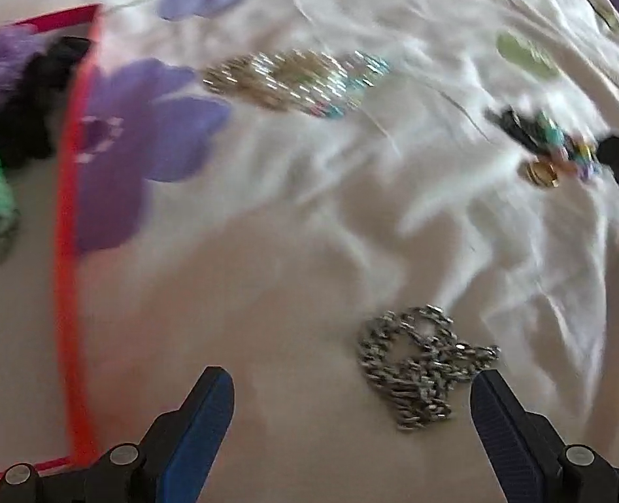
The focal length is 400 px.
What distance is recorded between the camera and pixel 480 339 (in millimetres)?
155

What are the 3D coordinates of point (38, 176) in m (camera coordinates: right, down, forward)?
(-0.142, -0.040, 0.172)

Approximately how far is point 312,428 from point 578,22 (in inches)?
23.82

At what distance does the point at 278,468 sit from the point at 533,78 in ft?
1.097

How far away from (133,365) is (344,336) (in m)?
0.084

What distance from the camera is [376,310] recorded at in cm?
16.2

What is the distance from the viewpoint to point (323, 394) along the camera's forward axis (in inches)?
5.43

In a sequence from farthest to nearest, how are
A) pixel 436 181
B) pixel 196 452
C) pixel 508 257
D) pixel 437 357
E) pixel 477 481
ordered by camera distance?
pixel 436 181, pixel 508 257, pixel 437 357, pixel 477 481, pixel 196 452

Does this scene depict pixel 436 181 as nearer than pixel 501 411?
No

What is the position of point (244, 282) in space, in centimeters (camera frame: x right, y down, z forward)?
(-2.7, 1.3, 16.5)

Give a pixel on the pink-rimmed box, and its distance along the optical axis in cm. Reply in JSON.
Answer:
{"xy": [68, 258], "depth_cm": 14.0}

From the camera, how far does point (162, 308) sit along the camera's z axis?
0.156 m

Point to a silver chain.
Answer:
[417,363]

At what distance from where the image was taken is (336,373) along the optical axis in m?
0.144

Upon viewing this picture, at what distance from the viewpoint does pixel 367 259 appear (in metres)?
0.175

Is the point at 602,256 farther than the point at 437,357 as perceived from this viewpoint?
Yes

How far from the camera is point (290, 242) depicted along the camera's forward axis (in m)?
0.177

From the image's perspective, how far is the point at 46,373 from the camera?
0.130 metres

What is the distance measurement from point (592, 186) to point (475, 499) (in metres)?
0.217
